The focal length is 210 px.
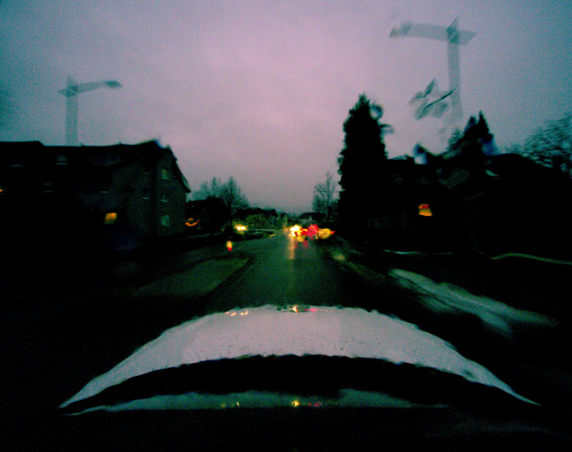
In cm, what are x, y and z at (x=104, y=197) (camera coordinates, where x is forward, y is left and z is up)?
(1885, 1632, 233)

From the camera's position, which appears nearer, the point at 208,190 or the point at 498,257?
the point at 498,257

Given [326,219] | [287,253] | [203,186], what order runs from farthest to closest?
1. [203,186]
2. [326,219]
3. [287,253]

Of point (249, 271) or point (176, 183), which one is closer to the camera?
point (249, 271)

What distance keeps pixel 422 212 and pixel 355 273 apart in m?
13.3

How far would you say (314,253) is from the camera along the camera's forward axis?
1137 centimetres

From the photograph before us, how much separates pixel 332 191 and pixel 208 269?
13.0m

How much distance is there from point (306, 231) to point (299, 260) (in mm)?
17478

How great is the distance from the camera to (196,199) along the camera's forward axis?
81.8ft

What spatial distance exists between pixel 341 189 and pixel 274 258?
33.1 ft

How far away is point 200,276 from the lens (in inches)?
255

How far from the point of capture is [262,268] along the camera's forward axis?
7749 millimetres

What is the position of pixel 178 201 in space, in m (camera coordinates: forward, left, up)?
(29.66, 15.41, 3.16)

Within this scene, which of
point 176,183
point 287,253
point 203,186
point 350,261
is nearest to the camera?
point 350,261

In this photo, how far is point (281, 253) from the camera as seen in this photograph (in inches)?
455

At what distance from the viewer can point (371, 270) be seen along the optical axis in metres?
6.91

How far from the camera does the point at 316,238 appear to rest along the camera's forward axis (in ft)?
70.0

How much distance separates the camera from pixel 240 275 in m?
6.62

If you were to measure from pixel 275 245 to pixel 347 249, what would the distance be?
237 inches

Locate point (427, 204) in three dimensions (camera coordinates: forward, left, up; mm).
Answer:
(19238, -12361, 1817)

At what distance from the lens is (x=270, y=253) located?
1155cm

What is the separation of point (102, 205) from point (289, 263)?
65.1 feet

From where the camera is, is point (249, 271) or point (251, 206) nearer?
point (249, 271)
